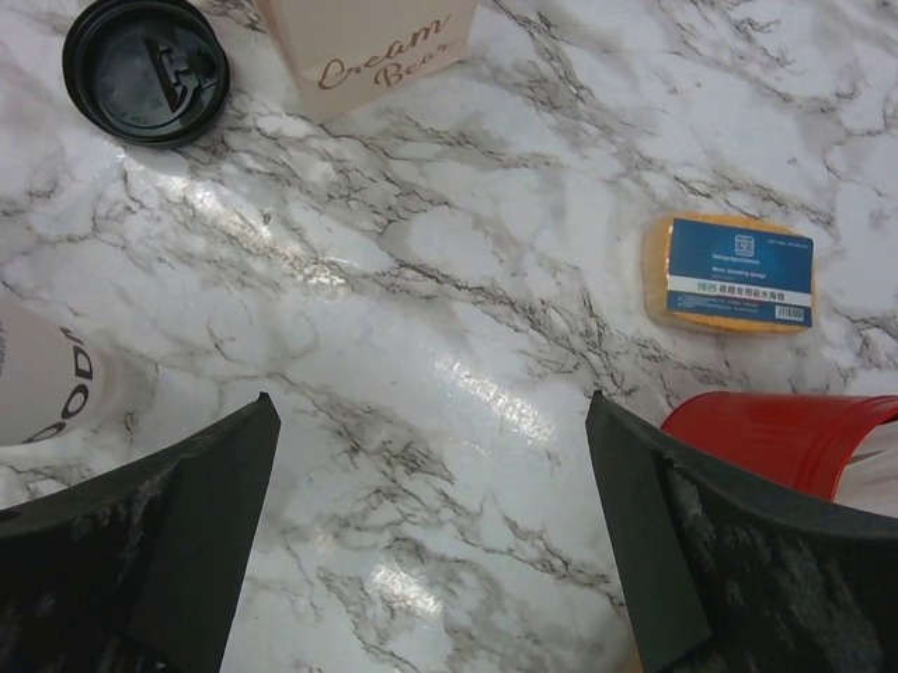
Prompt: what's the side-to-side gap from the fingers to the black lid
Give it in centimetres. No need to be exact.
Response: left: 18 centimeters

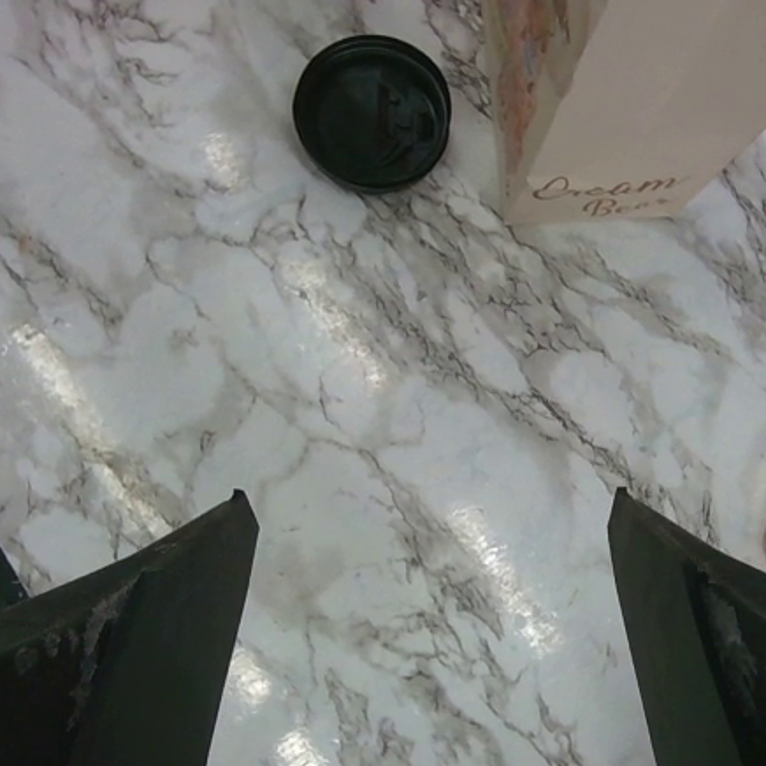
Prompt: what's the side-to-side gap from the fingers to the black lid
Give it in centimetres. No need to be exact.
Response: left: 4 centimeters

